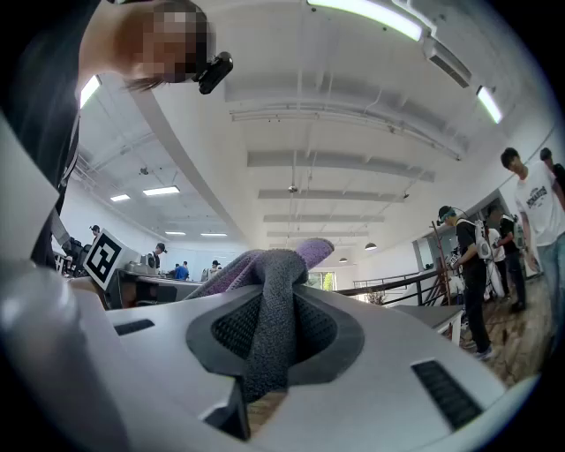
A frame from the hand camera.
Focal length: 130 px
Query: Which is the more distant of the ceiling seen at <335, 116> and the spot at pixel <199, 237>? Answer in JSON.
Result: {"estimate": "spot at pixel <199, 237>"}
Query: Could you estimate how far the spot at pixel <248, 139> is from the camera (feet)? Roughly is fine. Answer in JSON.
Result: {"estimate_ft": 8}
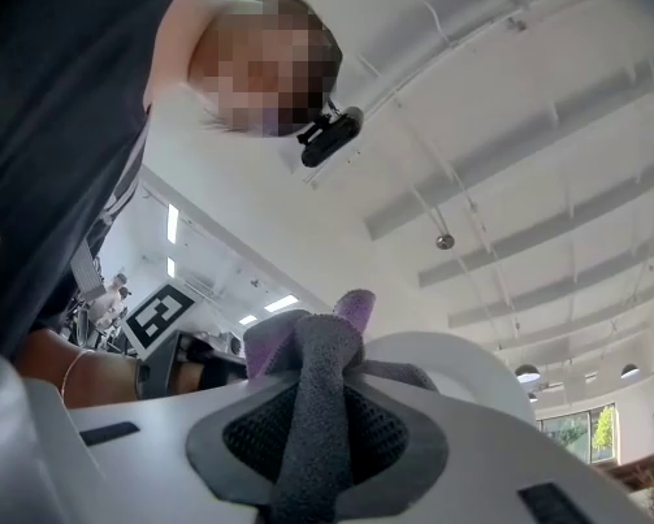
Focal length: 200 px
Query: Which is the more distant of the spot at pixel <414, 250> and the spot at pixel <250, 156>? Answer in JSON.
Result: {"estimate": "spot at pixel <414, 250>"}
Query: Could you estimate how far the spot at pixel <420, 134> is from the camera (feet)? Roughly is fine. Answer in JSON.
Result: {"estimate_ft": 6}
